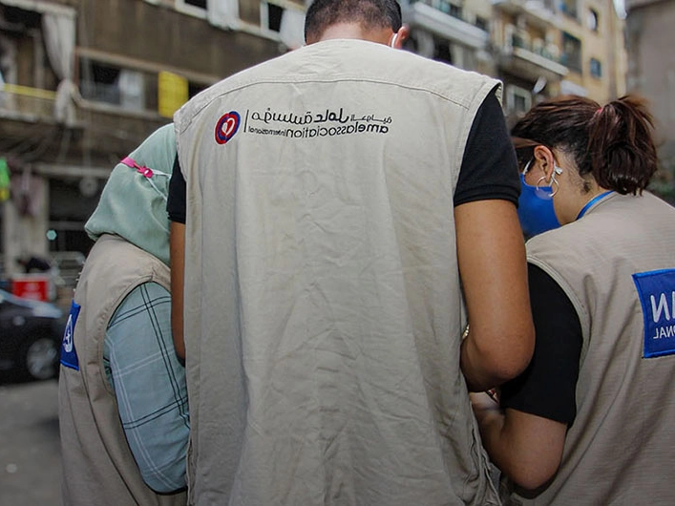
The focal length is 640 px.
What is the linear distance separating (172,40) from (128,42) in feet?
13.8

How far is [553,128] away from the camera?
143 centimetres

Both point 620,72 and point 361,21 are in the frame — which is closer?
point 361,21

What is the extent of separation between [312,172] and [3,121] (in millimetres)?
14162

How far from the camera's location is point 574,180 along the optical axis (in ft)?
4.66

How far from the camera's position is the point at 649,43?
51.3 ft

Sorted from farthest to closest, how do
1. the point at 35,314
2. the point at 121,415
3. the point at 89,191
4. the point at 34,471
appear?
the point at 89,191 → the point at 35,314 → the point at 34,471 → the point at 121,415

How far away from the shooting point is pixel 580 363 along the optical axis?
3.99ft

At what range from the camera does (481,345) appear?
1058mm

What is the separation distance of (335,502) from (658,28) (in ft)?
57.6

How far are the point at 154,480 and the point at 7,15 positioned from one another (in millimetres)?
12915

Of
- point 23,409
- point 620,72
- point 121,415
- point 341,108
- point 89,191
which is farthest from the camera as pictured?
point 620,72

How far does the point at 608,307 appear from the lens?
1.19m

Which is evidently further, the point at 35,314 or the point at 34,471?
the point at 35,314

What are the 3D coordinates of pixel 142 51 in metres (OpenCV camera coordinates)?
(-2.74, -2.85, 9.18)

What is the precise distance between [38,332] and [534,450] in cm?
744

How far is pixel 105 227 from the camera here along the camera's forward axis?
1.55m

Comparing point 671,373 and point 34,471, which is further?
point 34,471

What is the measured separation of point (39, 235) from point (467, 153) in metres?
14.3

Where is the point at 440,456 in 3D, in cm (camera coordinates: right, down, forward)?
(17, 34, 104)

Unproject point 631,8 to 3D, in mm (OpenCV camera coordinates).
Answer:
(7523, -6267, 15970)

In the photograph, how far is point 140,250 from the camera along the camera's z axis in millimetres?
1529

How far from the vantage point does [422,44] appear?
2397cm
